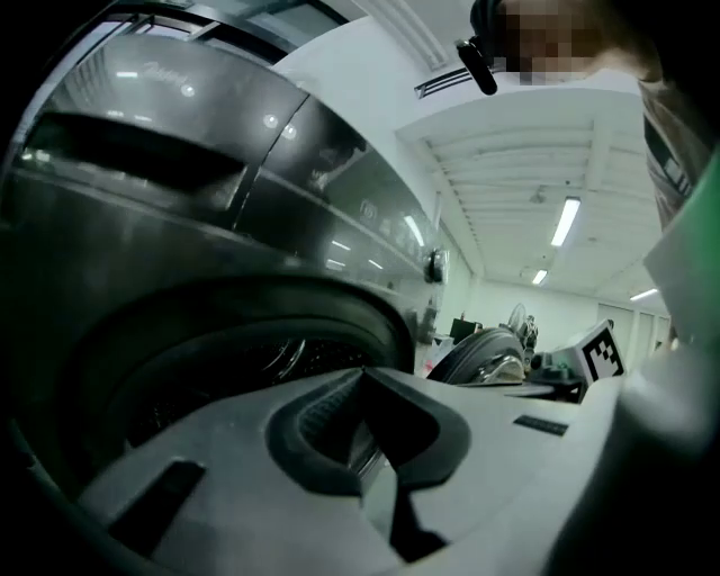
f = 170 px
In this photo, of point column 270, row 180 and point column 461, row 239, the one closer to the camera is point column 270, row 180.
Measured in 3D, the distance from point column 447, row 163 to point column 461, row 239 is 1.692 m.
In this photo, of point column 243, row 257 and point column 447, row 163, the more distant one is point column 447, row 163.
Judging by eye, point column 442, row 169 is 1.837 m from the camera.
Measured point to point, point column 243, row 257 and point column 345, row 134 are 0.123 m apart.
Along the camera's viewing axis, point column 280, row 210 is 0.100 m out.
The z-distance from the camera to point column 345, row 134 is 0.111 m.
